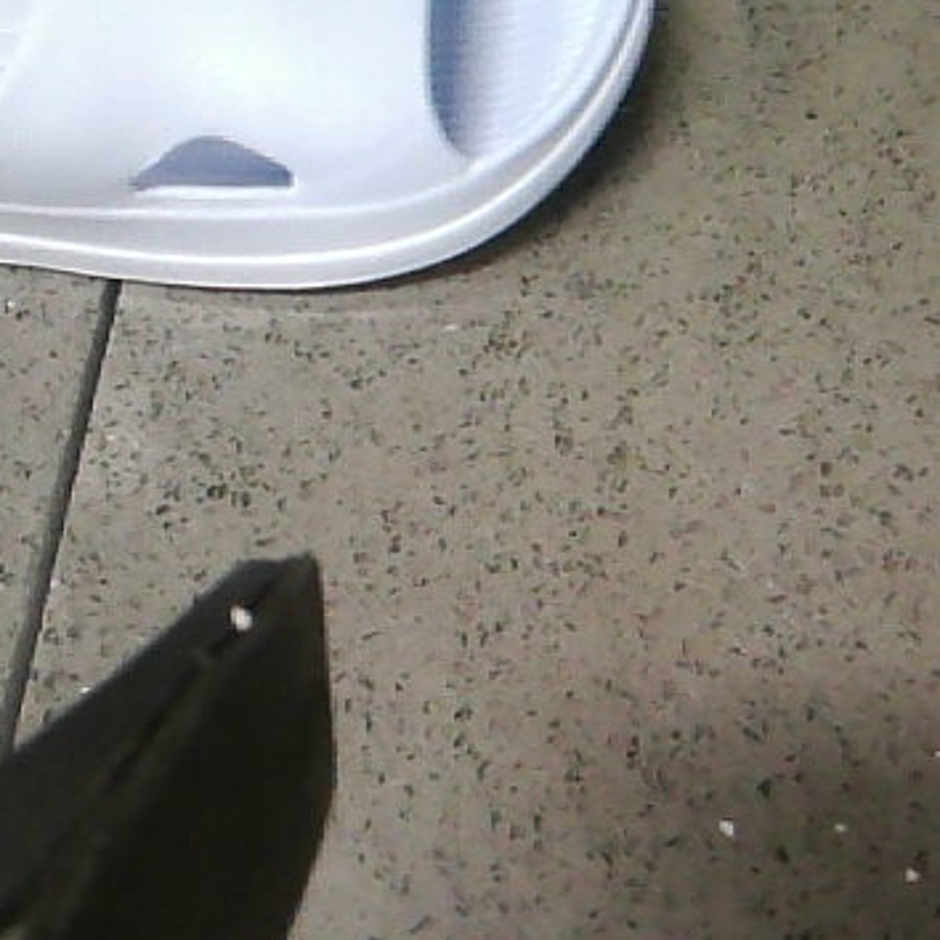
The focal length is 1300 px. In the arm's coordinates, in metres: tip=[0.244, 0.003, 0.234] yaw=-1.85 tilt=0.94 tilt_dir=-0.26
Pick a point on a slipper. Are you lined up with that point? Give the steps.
Slipper: at (229, 54)
Spot straight below the gripper: (680, 888)
Gap right in the image ≈ -0.084 m
Gap up in the image ≈ 0.147 m
Image right, in the arm's axes = (cos(yaw), sin(yaw)) = (cos(-1.85), sin(-1.85)) = (-0.276, -0.961)
Image up, in the arm's axes = (-sin(yaw), cos(yaw)) = (0.961, -0.276)
Move = gap right × image right + gap up × image up = -0.084 × (-0.276, -0.961) + 0.147 × (0.961, -0.276) = (0.164, 0.040) m
Target = tip + move = (0.244, 0.003) + (0.164, 0.040) = (0.408, 0.043) m
Distance to move = √(0.164² + 0.040²) = 0.169 m
Lined up (within 0.02 m)? 0.169 ≥ 0.02, so no
